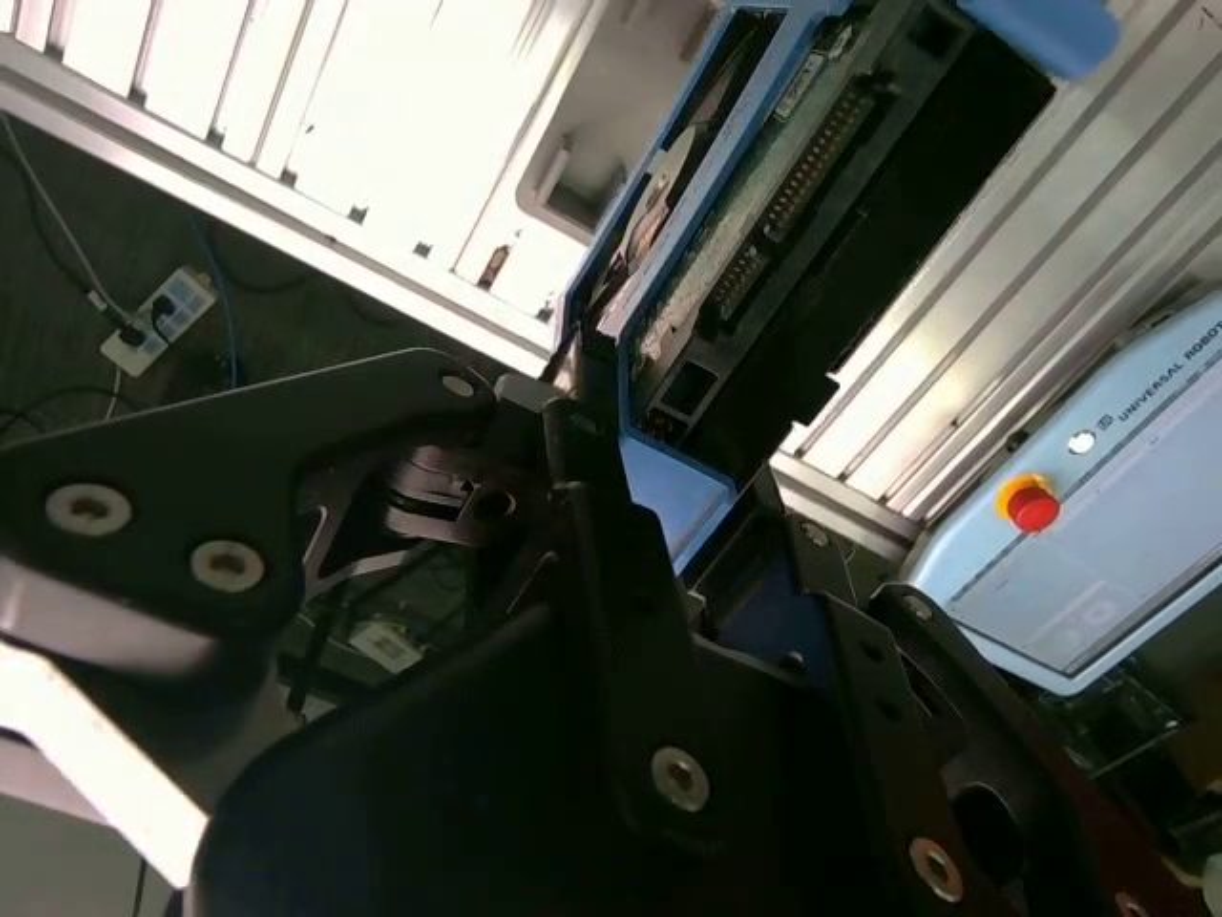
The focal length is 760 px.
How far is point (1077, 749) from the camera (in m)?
1.917
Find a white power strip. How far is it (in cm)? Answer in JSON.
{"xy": [188, 291], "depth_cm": 126.9}
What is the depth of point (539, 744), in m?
0.071
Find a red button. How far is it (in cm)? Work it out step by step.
Location: (1033, 507)
Endpoints: (1016, 492), (1050, 526)
Size in the image = sqrt((1050 - 1016)**2 + (526 - 492)**2) = 48 px
Actual size ~ 3.0 cm
Depth = focal length * actual size / size in the image = 760 * 3.0 / 48 = 47.5 cm
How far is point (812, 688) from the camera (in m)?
0.095
